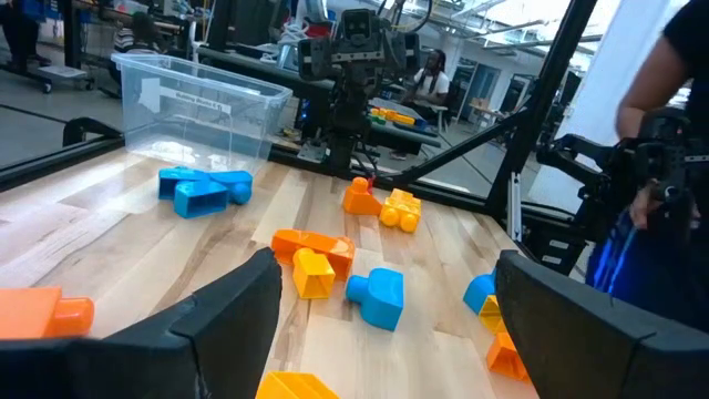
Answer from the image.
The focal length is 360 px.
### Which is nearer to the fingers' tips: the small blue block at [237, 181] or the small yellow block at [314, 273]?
the small yellow block

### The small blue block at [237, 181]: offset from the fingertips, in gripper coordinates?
left: 18.4 cm, then down: 9.1 cm, then forward: 39.7 cm

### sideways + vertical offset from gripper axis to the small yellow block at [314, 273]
left: 5.5 cm, then down: 13.4 cm

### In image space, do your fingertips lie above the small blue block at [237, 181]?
no

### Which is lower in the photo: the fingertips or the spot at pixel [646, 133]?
the fingertips

